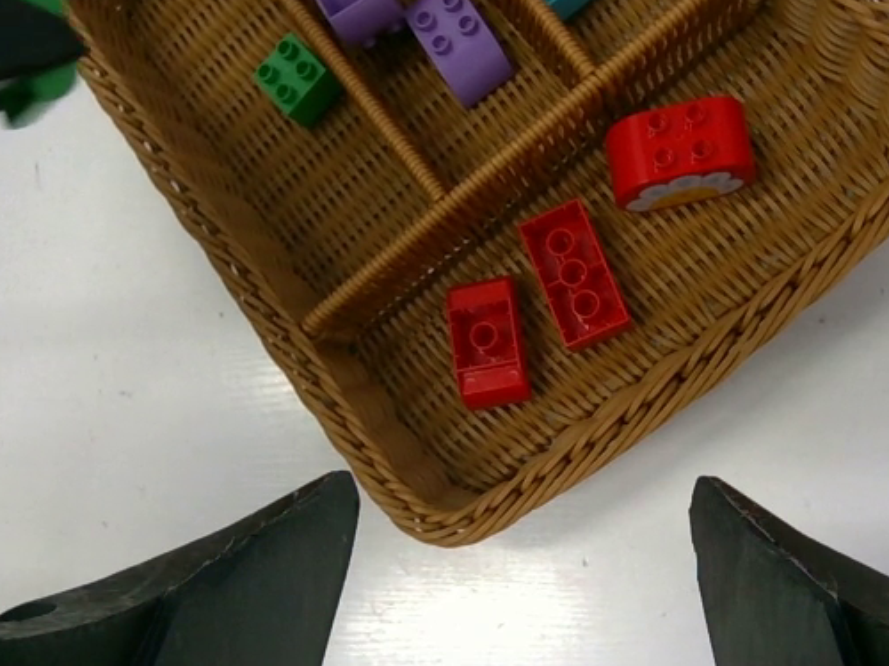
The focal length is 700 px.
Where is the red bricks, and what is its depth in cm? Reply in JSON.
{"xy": [575, 274], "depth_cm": 32.9}
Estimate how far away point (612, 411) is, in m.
0.295
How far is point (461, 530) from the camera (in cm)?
29.7
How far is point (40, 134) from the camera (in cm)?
42.6
